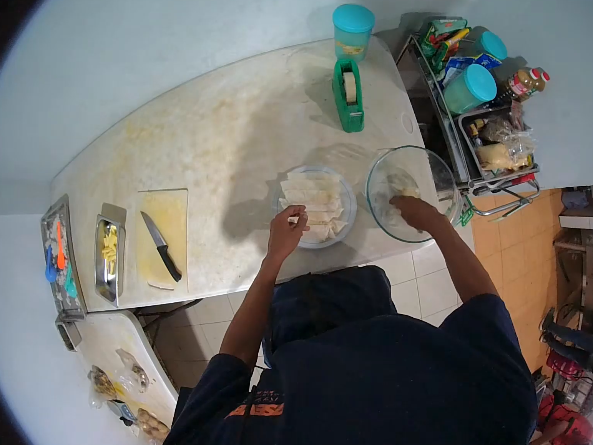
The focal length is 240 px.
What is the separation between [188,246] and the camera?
2.353 feet

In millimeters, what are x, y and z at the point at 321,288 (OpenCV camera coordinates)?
(54, 149, 520)

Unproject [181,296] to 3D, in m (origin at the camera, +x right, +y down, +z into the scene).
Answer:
(-0.398, 0.245, 0.711)

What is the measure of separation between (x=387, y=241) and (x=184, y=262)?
635 millimetres

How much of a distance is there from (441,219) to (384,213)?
0.19 m

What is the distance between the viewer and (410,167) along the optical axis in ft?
2.03

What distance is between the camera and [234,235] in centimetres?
70.1

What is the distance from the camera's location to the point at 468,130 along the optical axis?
57.3 cm

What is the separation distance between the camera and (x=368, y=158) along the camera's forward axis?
0.64 meters

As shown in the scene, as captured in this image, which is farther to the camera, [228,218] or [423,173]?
[228,218]

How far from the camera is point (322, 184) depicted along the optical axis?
0.62 meters

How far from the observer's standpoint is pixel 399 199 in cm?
56.4

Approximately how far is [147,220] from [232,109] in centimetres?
47.6

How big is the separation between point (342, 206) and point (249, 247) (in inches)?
11.62

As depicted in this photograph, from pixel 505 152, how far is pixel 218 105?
97.8cm

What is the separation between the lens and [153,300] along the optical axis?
0.73 metres

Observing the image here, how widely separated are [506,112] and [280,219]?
867 millimetres

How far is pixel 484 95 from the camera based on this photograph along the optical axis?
41.2cm

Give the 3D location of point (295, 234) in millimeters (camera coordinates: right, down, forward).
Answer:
(-3, 26, 518)
